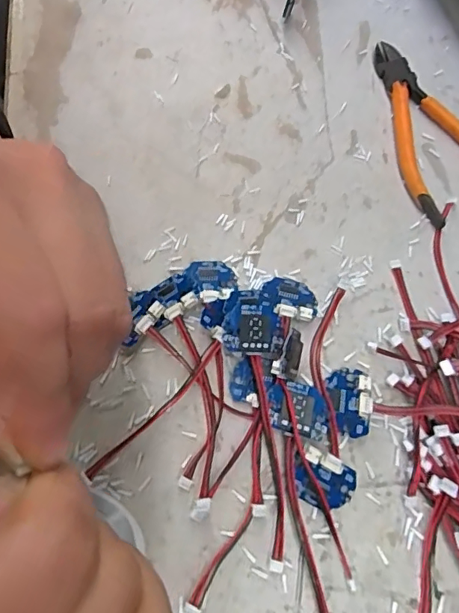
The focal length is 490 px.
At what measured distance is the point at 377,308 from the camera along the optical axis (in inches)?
10.33

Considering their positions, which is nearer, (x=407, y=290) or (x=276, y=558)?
(x=276, y=558)

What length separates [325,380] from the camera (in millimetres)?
249

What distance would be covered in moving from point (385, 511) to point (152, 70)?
26.9 centimetres

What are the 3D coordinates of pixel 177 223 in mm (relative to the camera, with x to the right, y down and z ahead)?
(-29, -48, 261)

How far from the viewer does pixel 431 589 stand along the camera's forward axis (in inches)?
9.25

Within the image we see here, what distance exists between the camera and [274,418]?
23.4 cm

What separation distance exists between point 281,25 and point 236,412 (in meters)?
0.252

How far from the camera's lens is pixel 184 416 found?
240mm

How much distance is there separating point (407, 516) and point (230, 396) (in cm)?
8.8

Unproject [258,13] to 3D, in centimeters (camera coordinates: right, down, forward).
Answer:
(2.0, -20.7, 31.2)

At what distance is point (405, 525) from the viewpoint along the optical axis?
23.9 cm

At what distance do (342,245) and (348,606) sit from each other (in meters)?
0.156

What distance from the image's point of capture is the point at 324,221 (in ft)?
0.899

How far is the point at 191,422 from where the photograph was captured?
0.788ft

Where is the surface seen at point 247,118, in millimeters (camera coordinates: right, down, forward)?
(10, -118, 287)

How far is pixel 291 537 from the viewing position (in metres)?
0.233

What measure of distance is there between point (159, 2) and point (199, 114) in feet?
0.339

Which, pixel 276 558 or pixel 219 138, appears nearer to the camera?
pixel 276 558

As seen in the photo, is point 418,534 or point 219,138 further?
point 219,138

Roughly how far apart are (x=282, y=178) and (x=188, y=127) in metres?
0.064
